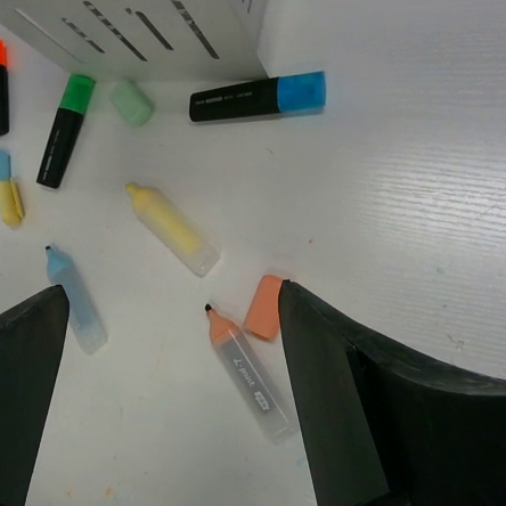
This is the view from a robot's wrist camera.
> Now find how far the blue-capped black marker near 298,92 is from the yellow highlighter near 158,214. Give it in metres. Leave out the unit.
0.137
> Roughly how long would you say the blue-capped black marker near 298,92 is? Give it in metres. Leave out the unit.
0.105
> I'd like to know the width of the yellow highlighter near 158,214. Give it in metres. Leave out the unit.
0.027
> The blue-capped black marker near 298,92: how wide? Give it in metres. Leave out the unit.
0.025
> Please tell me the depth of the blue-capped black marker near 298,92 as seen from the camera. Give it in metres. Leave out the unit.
0.321
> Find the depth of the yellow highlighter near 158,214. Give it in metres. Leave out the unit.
0.355
